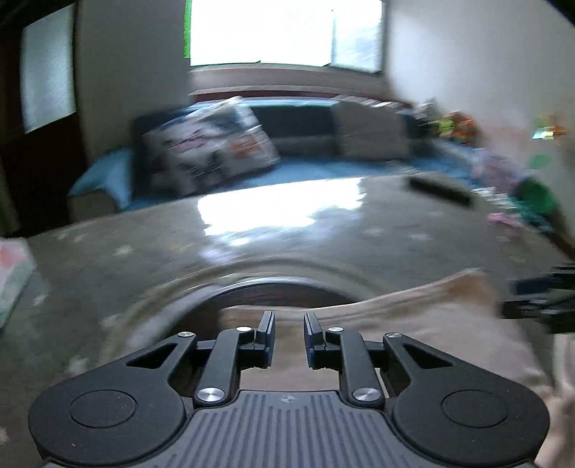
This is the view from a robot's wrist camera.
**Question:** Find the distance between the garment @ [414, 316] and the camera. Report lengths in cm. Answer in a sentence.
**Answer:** It's roughly 24 centimeters from the lens.

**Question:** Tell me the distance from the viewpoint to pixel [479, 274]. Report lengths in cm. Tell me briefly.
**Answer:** Maybe 26 centimeters.

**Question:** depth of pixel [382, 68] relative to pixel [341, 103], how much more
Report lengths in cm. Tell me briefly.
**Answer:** 75 centimeters more distance.

